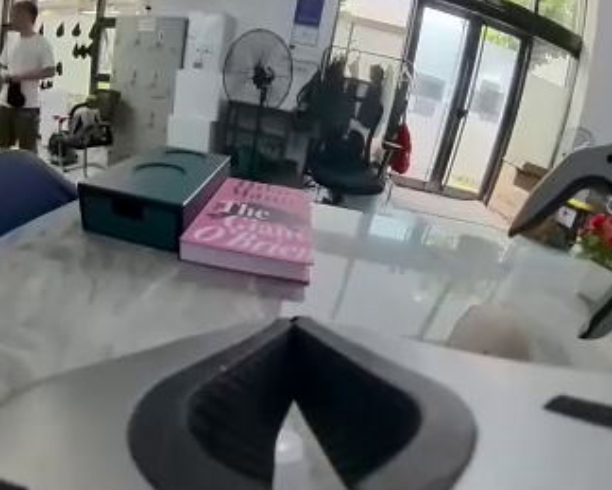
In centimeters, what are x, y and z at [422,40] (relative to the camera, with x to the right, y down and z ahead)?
(147.1, -239.9, 276.3)

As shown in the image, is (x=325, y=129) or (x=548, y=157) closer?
(x=325, y=129)

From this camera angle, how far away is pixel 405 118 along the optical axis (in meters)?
2.995

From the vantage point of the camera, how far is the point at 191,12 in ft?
7.436

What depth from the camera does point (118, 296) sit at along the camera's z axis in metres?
0.258

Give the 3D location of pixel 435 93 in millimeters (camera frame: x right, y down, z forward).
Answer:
(1660, -1819, 3068)

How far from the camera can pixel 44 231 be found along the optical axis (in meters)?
0.295

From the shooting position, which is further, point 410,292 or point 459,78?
point 459,78

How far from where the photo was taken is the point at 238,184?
0.500m

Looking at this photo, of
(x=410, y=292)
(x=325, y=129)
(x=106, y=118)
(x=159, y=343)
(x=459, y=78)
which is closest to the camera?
(x=159, y=343)

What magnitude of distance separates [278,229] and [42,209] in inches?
14.18

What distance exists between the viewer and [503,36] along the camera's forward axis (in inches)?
105.12

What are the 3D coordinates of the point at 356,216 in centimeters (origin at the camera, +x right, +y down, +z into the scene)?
(10.0, -5.5, 56.6)

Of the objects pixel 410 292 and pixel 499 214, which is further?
pixel 499 214

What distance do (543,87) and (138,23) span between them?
5.162 m

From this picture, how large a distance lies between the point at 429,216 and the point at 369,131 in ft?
3.523

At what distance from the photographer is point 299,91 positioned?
281.5cm

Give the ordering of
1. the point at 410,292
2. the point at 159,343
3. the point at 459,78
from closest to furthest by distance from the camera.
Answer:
the point at 159,343 < the point at 410,292 < the point at 459,78

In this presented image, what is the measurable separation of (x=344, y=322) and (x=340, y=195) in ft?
6.189

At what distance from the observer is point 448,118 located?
3.205 m

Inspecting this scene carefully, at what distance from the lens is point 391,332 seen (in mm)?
304

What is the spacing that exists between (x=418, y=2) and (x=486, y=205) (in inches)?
110.32

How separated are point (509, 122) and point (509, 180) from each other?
80.8 centimetres
